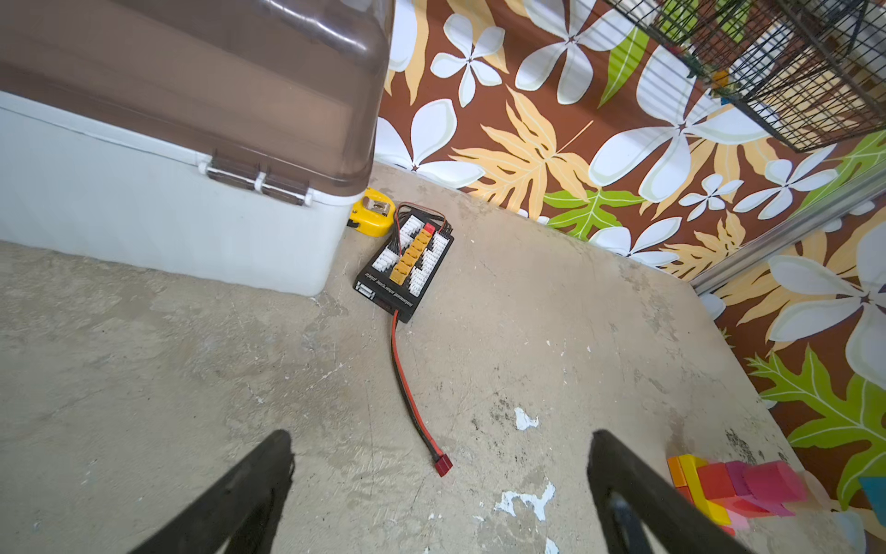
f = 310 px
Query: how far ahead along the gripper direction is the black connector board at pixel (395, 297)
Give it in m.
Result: About 0.215 meters
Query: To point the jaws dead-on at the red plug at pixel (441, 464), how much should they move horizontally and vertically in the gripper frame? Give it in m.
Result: 0.002 meters to the right / 0.157 meters down
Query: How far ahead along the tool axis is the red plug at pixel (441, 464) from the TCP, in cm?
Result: About 10.1 centimeters
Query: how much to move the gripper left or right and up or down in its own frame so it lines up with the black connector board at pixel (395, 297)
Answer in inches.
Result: 1.7 inches to the left / 3.0 inches down
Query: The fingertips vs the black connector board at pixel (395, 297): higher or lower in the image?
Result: Lower
